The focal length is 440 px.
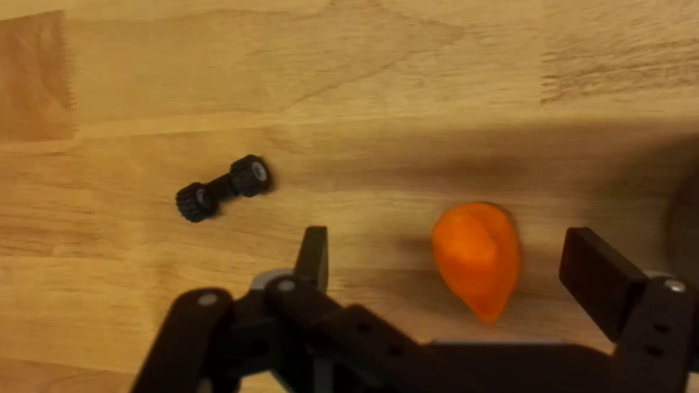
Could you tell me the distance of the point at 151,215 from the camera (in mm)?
272

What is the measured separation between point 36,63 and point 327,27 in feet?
0.658

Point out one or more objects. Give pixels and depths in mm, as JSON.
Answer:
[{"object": "orange rubber duck", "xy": [478, 253], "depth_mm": 179}]

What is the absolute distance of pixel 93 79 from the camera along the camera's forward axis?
0.273 meters

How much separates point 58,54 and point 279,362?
266 mm

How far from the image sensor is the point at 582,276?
144 mm

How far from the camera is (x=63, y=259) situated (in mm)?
303

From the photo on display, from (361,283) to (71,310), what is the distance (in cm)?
21.2

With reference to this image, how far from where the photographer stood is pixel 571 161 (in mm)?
192

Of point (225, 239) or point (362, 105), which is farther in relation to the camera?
point (225, 239)

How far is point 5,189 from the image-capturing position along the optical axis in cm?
31.2

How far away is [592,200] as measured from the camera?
7.54 inches

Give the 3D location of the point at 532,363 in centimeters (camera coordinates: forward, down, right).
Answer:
(8.9, 3.4, 3.7)

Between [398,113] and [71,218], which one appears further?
[71,218]

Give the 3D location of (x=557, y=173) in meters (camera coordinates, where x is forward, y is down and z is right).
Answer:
(0.194, -0.010, 0.093)

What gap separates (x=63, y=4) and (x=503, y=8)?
0.258m

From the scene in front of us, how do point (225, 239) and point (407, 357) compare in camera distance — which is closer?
point (407, 357)

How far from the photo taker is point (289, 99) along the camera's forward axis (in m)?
0.232
